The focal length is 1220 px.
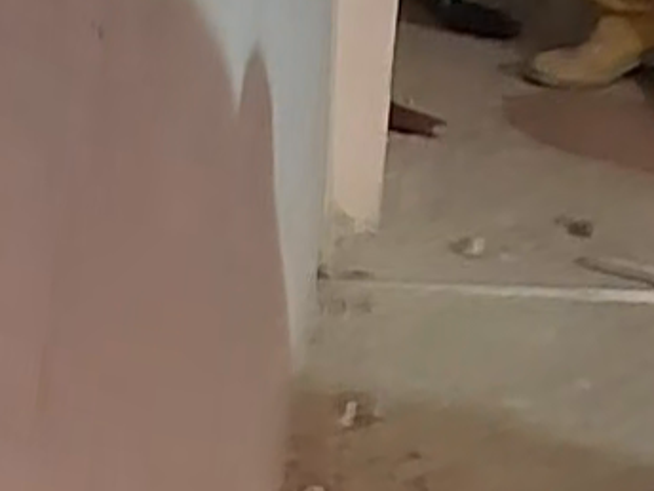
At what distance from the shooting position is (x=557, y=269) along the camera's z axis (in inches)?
47.12

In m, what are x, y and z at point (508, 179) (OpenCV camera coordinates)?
(0.198, -0.071, 1.327)

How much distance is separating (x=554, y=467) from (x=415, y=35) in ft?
3.678

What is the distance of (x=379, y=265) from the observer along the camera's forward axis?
114.4 centimetres

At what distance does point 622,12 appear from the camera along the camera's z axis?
1778mm

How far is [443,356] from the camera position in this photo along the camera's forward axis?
993 millimetres

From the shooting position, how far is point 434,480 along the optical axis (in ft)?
2.679

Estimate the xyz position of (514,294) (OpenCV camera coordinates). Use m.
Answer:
(0.172, 0.044, 1.121)

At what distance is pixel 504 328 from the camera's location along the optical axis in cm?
104.2

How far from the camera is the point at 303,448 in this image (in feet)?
2.735

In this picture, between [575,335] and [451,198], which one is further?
[451,198]

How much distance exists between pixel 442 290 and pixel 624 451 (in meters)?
0.280

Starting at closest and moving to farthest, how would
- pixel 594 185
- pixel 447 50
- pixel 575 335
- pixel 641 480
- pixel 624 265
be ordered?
pixel 641 480 < pixel 575 335 < pixel 624 265 < pixel 594 185 < pixel 447 50

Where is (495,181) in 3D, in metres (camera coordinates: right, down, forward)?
(0.183, -0.069, 1.325)

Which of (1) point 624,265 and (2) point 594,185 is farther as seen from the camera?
(2) point 594,185

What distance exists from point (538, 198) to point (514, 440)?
18.77 inches

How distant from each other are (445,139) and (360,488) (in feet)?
2.612

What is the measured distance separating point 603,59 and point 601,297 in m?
0.773

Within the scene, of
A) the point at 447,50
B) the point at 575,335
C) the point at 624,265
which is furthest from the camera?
the point at 447,50

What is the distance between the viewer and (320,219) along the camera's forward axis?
44.24 inches

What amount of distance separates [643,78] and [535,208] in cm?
63.3

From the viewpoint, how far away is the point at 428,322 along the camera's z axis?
3.455 ft
